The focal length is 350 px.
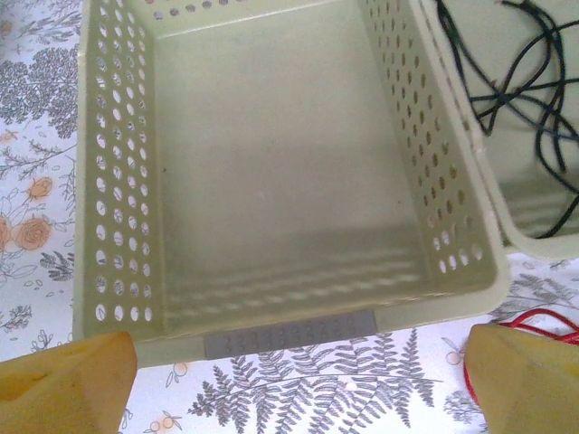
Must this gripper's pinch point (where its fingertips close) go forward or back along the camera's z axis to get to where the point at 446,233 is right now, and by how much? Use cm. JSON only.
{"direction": "forward", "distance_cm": 11.2}

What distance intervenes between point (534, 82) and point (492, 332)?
270 millimetres

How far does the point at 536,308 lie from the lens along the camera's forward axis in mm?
224

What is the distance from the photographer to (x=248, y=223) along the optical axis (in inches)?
10.31

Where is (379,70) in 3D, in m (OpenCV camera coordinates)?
(0.071, -0.120, 0.285)

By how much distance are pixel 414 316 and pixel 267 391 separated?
12.3 cm

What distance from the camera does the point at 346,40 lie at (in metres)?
0.30

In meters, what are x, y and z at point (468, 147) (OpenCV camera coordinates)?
(0.089, -0.035, 0.177)

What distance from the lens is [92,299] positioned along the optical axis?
0.18 metres

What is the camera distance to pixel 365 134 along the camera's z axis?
273mm

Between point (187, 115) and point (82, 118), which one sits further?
point (187, 115)

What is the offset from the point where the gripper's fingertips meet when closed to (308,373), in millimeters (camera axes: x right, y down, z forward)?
(9, 69, 137)

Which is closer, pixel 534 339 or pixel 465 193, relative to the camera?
pixel 534 339

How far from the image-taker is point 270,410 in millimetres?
227

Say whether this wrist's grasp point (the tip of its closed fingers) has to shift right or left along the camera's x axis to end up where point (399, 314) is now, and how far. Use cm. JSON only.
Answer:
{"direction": "right", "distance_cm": 4.6}

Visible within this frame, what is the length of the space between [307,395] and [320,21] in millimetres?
301

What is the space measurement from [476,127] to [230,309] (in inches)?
7.40

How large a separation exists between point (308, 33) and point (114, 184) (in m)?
0.21

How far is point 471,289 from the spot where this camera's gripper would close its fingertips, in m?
0.11

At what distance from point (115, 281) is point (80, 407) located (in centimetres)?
14.1

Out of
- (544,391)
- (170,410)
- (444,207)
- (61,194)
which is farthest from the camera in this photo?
(61,194)

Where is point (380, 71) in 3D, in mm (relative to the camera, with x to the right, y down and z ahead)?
(71, -118, 284)

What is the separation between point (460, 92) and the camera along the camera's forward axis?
18.6 centimetres

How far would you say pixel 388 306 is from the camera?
0.16 meters

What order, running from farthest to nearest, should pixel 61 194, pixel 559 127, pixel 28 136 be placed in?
pixel 28 136, pixel 61 194, pixel 559 127

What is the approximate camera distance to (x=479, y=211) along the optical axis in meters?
0.17

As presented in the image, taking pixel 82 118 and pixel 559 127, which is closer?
pixel 82 118
